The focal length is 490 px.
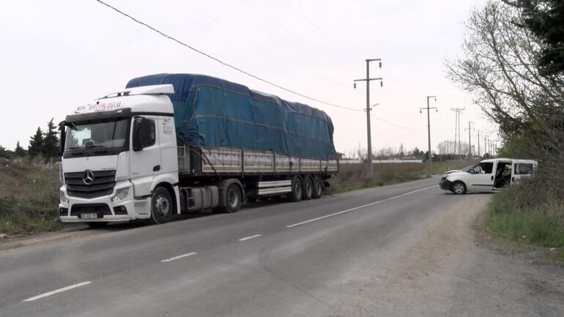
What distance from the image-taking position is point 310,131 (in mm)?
24000

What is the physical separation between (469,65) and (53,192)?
15377mm

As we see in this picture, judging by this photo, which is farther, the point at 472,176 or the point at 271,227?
the point at 472,176

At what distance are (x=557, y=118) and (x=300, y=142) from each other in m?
11.6

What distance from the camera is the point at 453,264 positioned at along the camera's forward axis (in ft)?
26.1

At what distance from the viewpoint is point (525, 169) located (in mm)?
20375

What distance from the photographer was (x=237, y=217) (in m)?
15.7

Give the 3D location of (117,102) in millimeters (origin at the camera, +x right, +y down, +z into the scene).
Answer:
(-4466, -1512, 13203)

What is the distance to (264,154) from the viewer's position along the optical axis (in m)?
19.3

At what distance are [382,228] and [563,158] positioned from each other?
450 centimetres

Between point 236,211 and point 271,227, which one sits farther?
point 236,211

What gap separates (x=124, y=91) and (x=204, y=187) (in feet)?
13.4

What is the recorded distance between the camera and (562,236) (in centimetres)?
942

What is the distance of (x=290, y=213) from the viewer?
16688mm

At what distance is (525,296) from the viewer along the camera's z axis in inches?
239

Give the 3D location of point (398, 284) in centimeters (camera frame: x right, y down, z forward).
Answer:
(158, 172, 663)

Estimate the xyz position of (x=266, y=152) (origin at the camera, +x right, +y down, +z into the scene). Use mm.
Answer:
(-606, -236, 19609)

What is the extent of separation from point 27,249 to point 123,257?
276 cm

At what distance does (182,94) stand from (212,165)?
245cm

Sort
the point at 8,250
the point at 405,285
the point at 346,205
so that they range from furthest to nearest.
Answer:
the point at 346,205, the point at 8,250, the point at 405,285

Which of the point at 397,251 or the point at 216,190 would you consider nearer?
the point at 397,251

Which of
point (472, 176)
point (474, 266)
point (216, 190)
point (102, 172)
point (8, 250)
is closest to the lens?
point (474, 266)

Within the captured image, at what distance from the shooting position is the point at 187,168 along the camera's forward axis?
1508 cm
